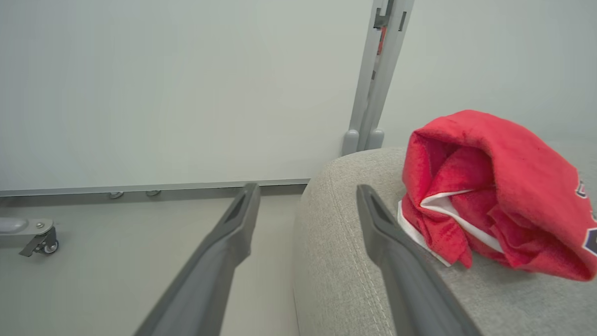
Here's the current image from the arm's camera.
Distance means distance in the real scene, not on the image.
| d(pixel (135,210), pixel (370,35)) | 74.4 centimeters |
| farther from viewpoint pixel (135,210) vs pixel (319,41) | Pixel (135,210) |
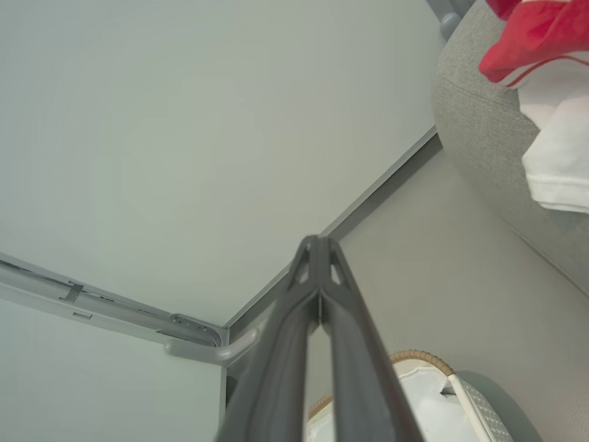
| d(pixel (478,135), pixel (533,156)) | 8.6 centimeters |
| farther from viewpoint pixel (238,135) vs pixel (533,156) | Pixel (238,135) |
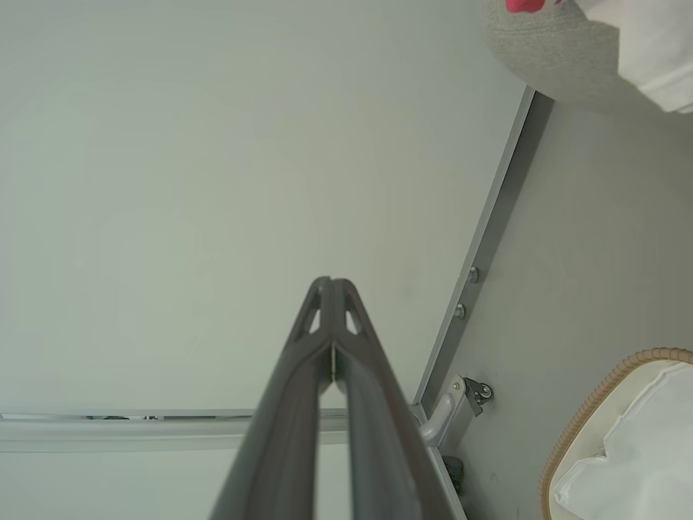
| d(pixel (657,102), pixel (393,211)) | 50.7 centimeters |
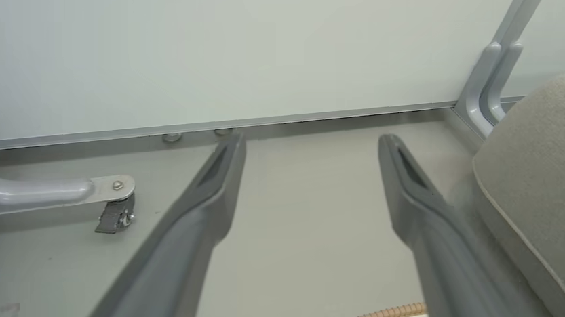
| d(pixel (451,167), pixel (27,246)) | 79.1 centimeters |
